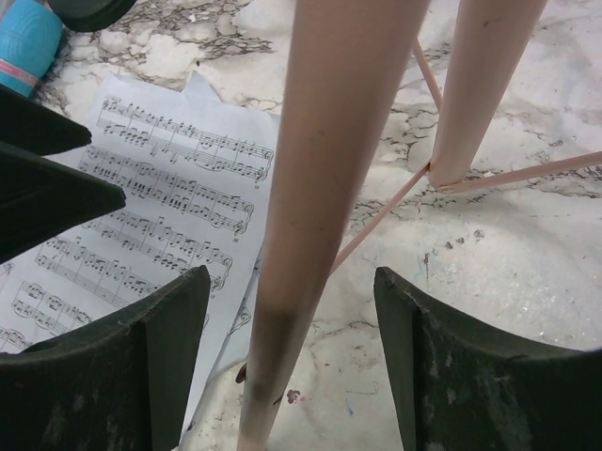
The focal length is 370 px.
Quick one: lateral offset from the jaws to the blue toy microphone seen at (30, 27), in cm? It comes to 23.8cm left.
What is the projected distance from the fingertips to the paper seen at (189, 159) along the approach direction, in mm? I'd say 147mm.
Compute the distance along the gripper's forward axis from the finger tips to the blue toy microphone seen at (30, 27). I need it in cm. Around 26.8cm to go.
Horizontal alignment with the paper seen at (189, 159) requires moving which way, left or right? Easy: left.
